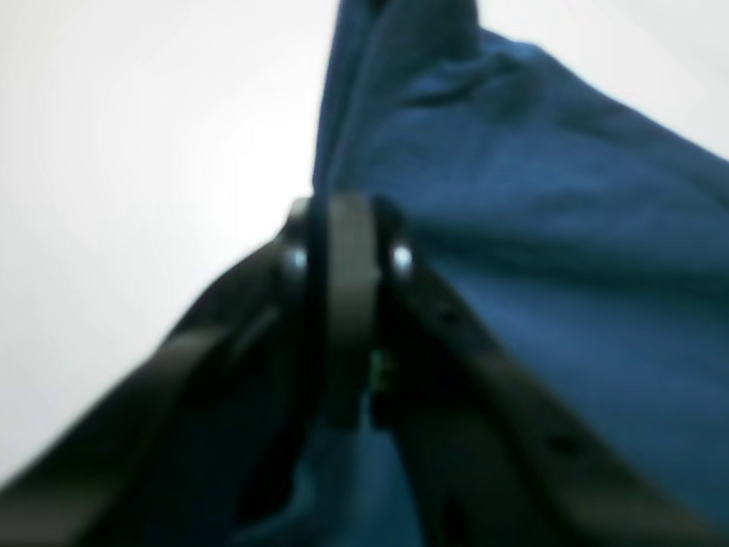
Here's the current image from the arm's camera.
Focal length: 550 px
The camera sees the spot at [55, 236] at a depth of 0.180 metres.
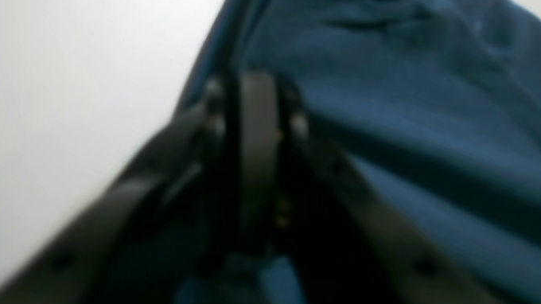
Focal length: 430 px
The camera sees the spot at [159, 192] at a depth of 0.079 metres.
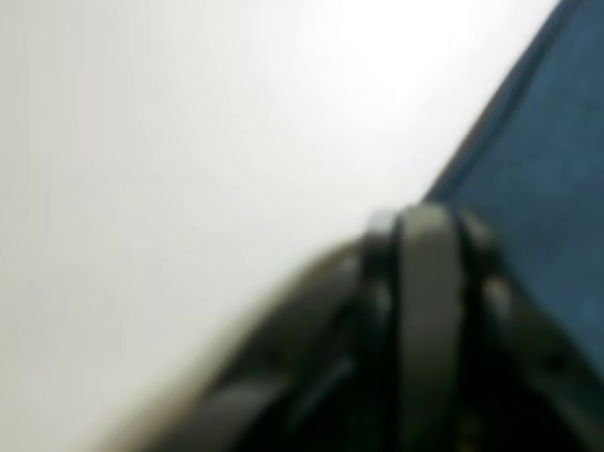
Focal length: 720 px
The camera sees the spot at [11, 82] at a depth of 0.108 metres.
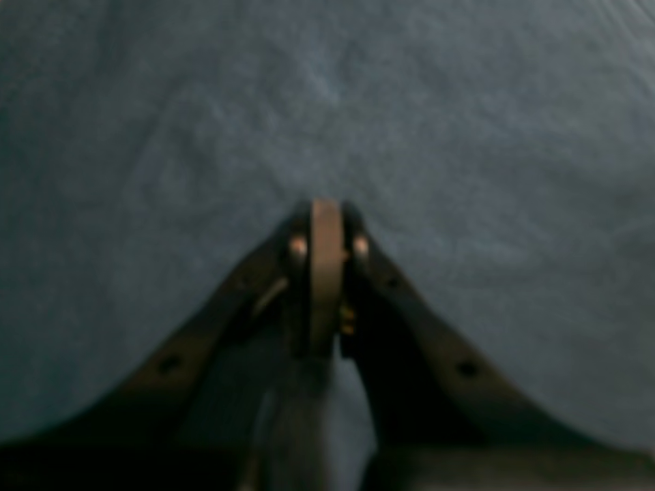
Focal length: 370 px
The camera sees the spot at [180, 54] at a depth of 0.167 metres.
